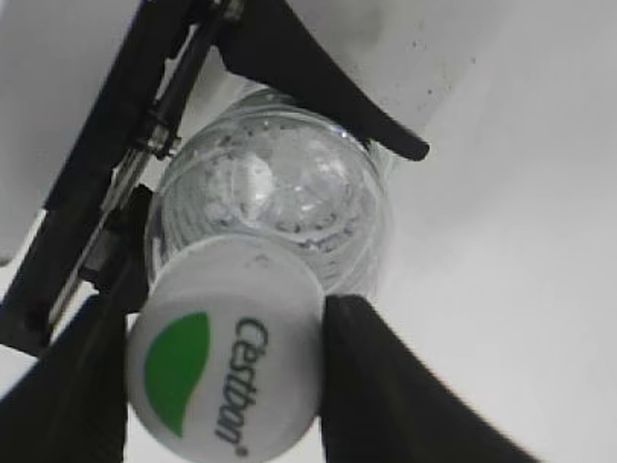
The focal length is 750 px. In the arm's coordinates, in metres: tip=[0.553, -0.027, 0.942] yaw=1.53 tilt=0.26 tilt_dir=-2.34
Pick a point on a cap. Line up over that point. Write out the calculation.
Cap: pixel (224, 373)
Where the gripper would land: (228, 351)
Error right in the image ≈ 0.001 m
Error up in the image ≈ 0.002 m
Image right, in the arm's axes = (cos(yaw), sin(yaw)) = (cos(1.53), sin(1.53)) = (0.041, 0.999)
Image up, in the arm's axes = (-sin(yaw), cos(yaw)) = (-0.999, 0.041)
Move = error right × image right + error up × image up = 0.001 × (0.041, 0.999) + 0.002 × (-0.999, 0.041) = (-0.002, 0.001) m
Target = tip + move = (0.553, -0.027) + (-0.002, 0.001) = (0.551, -0.026) m
Length of the move = √((-0.002)² + 0.001²) = 0.002 m
Already lined up (within 0.02 m)? 0.002 < 0.02, so yes
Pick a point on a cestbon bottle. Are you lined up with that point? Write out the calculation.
Cestbon bottle: pixel (270, 200)
Where the gripper would land: (228, 351)
Error right in the image ≈ 0.000 m
Error up in the image ≈ 0.010 m
Image right, in the arm's axes = (cos(yaw), sin(yaw)) = (cos(1.53), sin(1.53)) = (0.041, 0.999)
Image up, in the arm's axes = (-sin(yaw), cos(yaw)) = (-0.999, 0.041)
Move = error right × image right + error up × image up = 0.000 × (0.041, 0.999) + 0.010 × (-0.999, 0.041) = (-0.010, 0.000) m
Target = tip + move = (0.553, -0.027) + (-0.010, 0.000) = (0.543, -0.027) m
Length of the move = √((-0.010)² + 0.000²) = 0.010 m
Lined up (within 0.02 m)? 0.010 < 0.02, so yes
